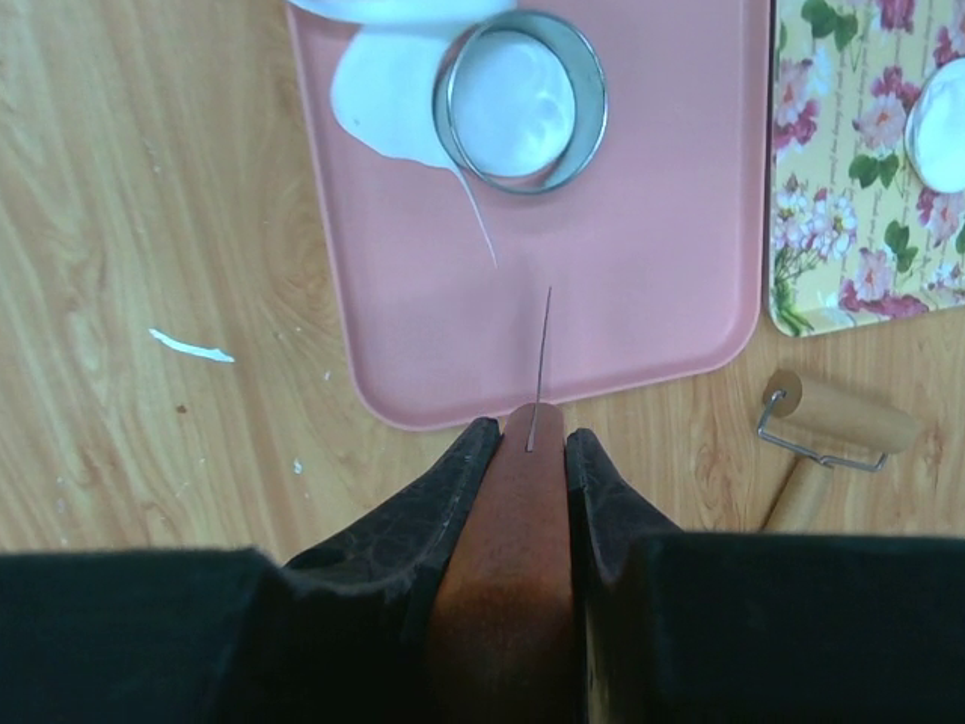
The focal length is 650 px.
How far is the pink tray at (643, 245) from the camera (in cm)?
33.5
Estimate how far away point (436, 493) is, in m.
0.105
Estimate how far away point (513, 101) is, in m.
0.287
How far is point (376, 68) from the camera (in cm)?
26.5
